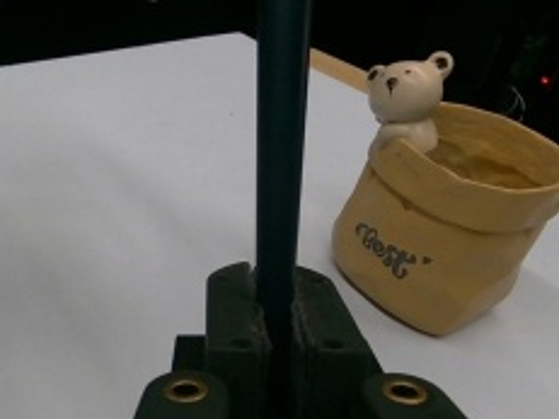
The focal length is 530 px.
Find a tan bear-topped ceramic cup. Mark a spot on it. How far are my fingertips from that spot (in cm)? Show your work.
Where the fingertips would meet: pixel (260, 321), depth: about 11.2 cm
Tan bear-topped ceramic cup: pixel (448, 209), depth: about 19.7 cm
Ahead = object depth - fingertip depth = 19.7 - 11.2 = 8.5 cm
Right of the fingertips: about 7.8 cm
Down from the fingertips: about -3.7 cm
Straight-line distance = sqrt(ahead^2 + right^2 + down^2) = sqrt(8.5^2 + 7.8^2 + (-3.7)^2) = 12.1 cm
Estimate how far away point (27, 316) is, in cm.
22.7
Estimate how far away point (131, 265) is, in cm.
25.8
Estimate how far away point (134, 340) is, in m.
0.22
